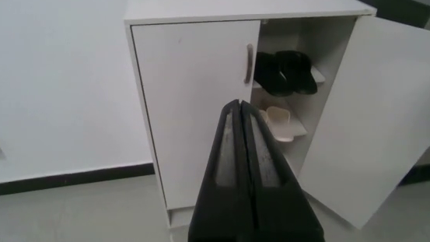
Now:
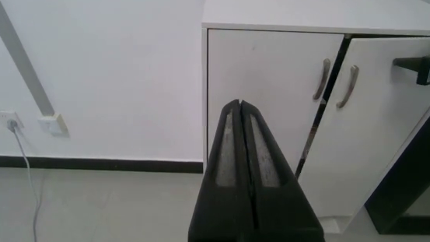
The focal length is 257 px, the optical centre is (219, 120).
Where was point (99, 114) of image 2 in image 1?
[37, 129]
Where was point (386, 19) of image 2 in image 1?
[296, 4]
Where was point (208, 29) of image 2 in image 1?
[131, 25]
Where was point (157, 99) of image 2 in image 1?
[98, 104]
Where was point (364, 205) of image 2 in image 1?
hidden
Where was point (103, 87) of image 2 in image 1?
[36, 99]
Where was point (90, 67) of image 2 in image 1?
[17, 79]
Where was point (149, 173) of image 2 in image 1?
[103, 182]
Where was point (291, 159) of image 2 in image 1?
hidden
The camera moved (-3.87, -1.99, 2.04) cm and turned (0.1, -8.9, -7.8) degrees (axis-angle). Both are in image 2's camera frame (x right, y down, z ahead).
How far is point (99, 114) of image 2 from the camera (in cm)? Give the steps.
Match in image 1: (37, 129)
Lens distortion: small
Corrected for the turn = (37, 129) rotated by (-0.1, 8.9, 7.8) degrees = (92, 109)
Disparity in x = 92 − 99 = -7 px, too small to triangulate
Depth by eye ≈ 85.9 cm
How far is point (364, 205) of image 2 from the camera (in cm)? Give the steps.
Match in image 1: hidden, so can't triangulate
Depth by eye ≈ 95.9 cm
